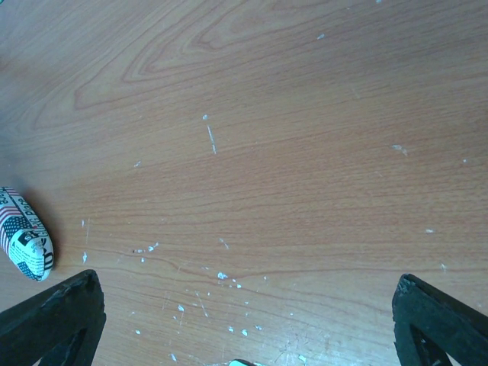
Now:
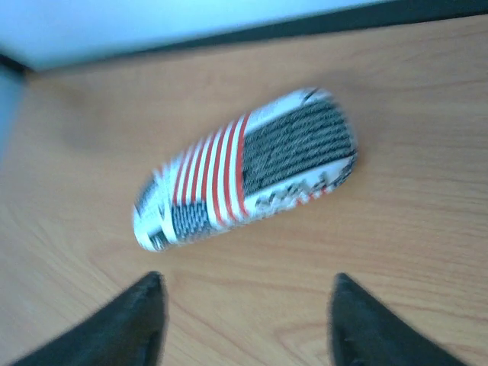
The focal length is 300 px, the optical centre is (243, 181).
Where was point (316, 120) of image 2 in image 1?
out of view
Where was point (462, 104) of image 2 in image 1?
out of view
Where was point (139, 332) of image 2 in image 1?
on the gripper
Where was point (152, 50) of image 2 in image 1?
out of view
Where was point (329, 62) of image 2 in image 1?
out of view
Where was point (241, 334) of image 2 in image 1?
[109, 93]
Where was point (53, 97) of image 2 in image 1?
out of view
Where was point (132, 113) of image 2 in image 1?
[27, 22]
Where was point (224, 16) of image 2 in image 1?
out of view
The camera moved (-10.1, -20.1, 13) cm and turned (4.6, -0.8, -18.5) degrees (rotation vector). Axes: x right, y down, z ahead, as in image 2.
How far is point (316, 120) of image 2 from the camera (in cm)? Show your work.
In image 1: out of view, so can't triangulate
Depth ~ 15.8 cm
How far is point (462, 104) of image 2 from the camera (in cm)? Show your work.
In image 1: out of view, so can't triangulate
Depth ~ 15.3 cm
